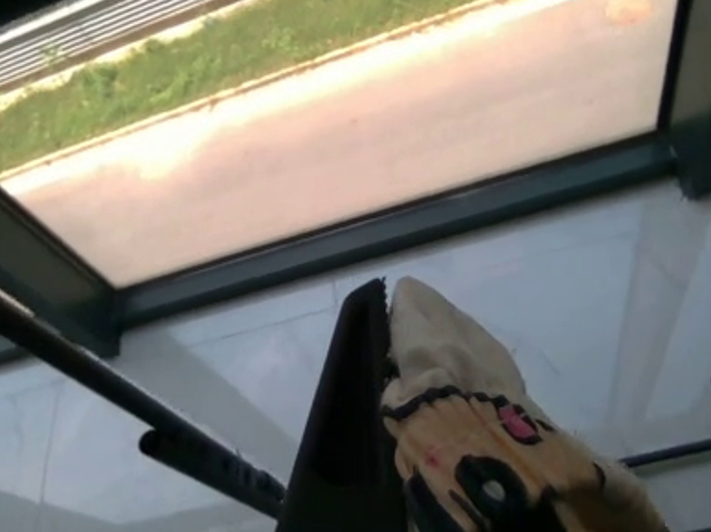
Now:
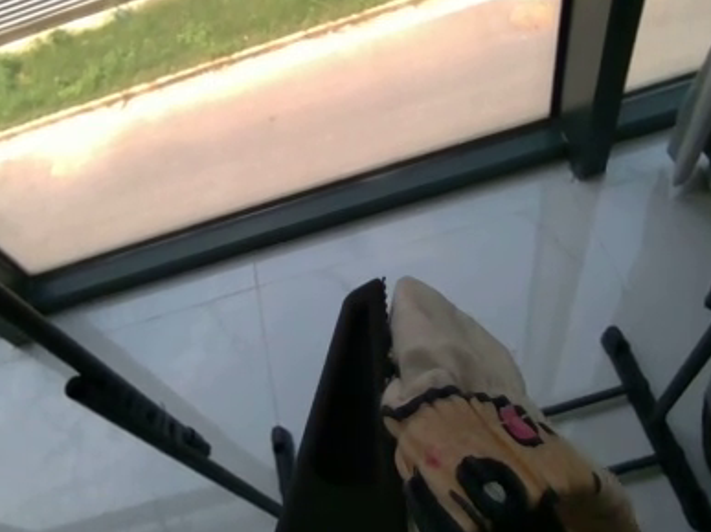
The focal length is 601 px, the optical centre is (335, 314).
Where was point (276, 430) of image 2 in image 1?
hidden
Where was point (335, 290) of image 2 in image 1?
hidden
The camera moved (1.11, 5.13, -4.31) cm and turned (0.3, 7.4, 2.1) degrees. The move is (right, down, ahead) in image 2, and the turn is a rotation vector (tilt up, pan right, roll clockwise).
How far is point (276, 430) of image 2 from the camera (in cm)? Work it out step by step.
In image 1: hidden, so can't triangulate
Depth by eye ≈ 116.7 cm
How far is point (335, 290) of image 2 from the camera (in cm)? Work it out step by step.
In image 1: hidden, so can't triangulate
Depth by eye ≈ 131.0 cm
